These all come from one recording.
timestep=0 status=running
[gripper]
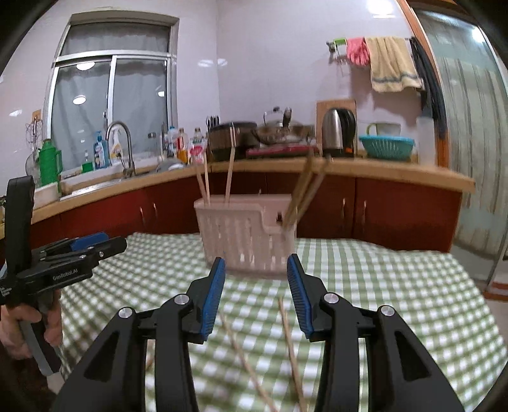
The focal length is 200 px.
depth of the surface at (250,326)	10 in
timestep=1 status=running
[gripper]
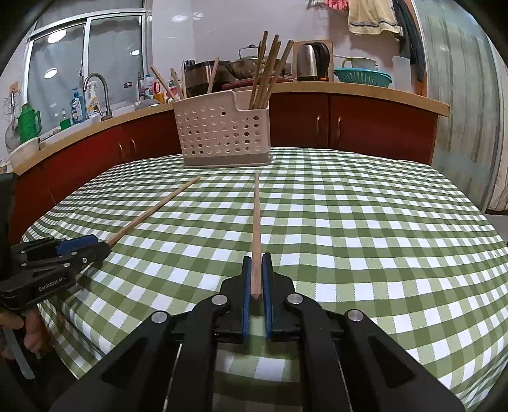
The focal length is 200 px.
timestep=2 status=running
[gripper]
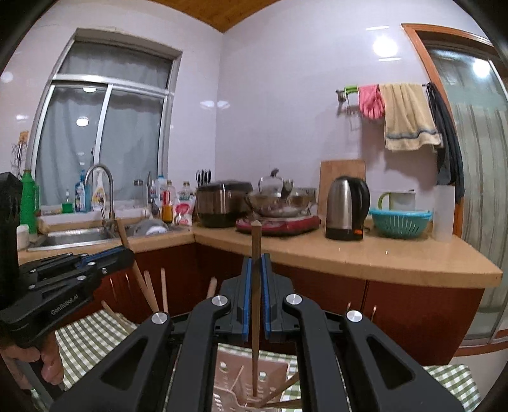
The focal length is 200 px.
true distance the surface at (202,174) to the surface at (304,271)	35 in
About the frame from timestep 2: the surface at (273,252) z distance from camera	22 in
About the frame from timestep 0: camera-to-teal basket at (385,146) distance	25 in
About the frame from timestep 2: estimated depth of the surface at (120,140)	44 in
